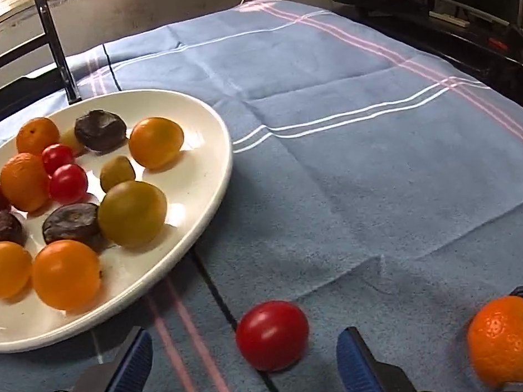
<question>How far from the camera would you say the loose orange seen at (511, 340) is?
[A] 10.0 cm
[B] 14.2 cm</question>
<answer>A</answer>
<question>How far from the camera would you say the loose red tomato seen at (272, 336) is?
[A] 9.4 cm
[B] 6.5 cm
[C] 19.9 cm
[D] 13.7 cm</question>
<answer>D</answer>
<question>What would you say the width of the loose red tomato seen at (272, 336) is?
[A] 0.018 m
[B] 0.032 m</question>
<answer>B</answer>
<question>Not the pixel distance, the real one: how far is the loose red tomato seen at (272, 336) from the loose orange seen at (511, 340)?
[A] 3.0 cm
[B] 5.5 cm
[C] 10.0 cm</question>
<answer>C</answer>
